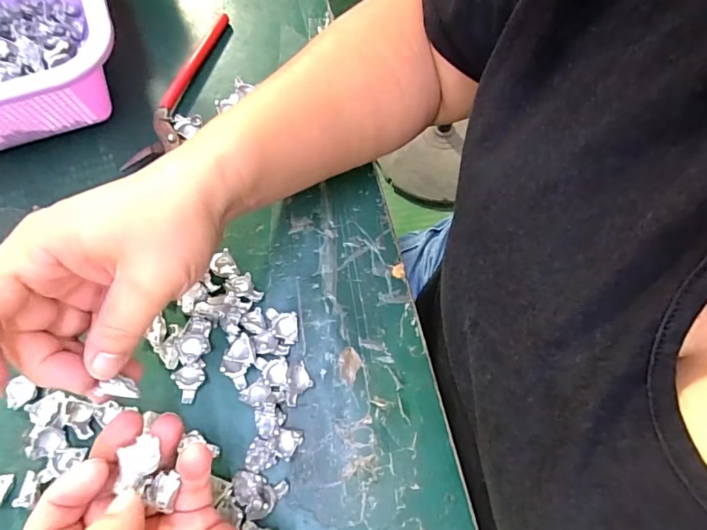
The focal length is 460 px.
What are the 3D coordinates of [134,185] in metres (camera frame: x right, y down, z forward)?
(-0.097, -0.035, 0.204)

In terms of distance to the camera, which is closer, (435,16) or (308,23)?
(435,16)

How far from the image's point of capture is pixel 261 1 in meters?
0.370

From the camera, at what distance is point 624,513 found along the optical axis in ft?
0.509

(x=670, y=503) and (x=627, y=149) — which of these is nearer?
(x=670, y=503)

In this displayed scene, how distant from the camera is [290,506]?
249mm

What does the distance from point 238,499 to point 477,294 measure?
0.544 ft

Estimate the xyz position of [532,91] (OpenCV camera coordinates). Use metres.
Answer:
(0.082, -0.080, 0.211)

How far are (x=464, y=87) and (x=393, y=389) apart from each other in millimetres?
192

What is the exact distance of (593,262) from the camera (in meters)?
0.175

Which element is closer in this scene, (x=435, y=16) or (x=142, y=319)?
(x=142, y=319)

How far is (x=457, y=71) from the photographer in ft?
0.918

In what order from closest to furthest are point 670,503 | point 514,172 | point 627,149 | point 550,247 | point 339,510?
point 670,503 → point 627,149 → point 550,247 → point 514,172 → point 339,510

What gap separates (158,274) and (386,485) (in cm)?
16.6

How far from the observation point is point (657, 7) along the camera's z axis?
163 millimetres

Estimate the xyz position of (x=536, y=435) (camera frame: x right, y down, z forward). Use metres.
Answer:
(0.075, 0.070, 0.189)

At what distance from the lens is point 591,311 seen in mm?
174

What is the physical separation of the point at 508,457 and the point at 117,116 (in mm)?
324

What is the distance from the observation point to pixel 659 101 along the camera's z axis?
0.530 ft

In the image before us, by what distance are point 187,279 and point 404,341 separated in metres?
0.137

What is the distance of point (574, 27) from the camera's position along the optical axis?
0.190 m

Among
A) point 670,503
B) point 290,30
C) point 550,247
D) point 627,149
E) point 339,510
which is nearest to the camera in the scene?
point 670,503

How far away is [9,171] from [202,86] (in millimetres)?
141
